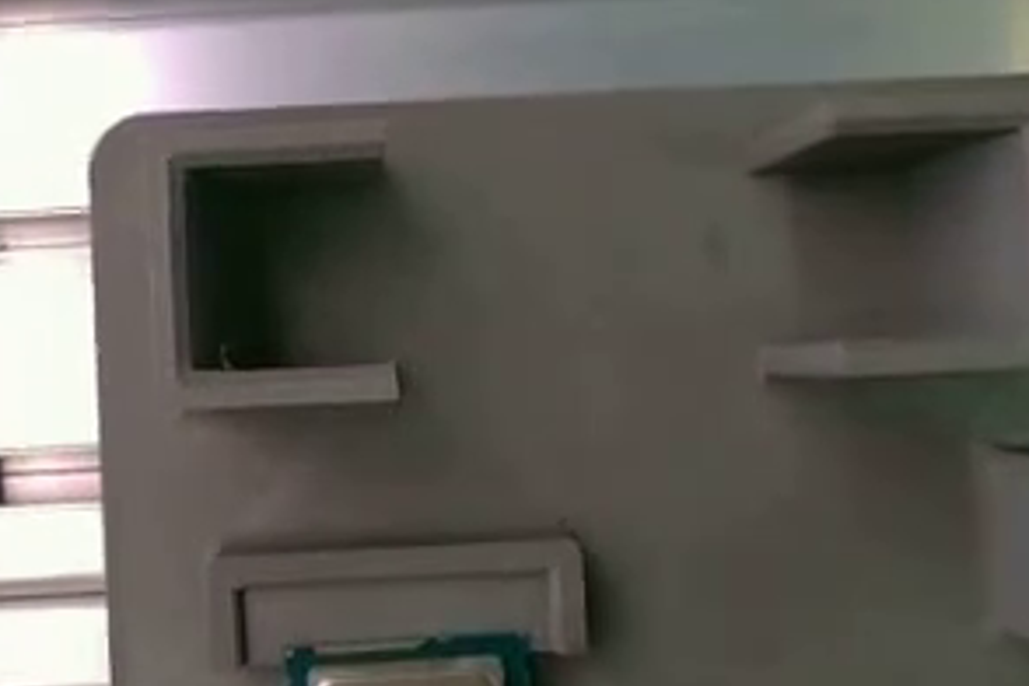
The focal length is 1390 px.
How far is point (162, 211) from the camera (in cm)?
19.0
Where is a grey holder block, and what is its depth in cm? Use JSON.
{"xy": [337, 596], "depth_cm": 21.5}
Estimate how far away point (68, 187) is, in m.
0.23
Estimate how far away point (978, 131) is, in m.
0.19
